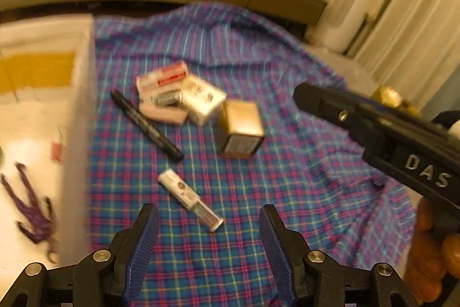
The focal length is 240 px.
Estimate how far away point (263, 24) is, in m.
0.444
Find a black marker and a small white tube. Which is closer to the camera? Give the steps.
Black marker: pixel (148, 126), depth ≈ 27.9 cm
Small white tube: pixel (191, 199), depth ≈ 24.2 cm
Compare the depths: 24.2 < 27.9
Closer to the camera: small white tube
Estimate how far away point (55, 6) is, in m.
1.241
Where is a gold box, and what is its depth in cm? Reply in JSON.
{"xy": [241, 130], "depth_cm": 26.4}
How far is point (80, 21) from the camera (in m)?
0.205
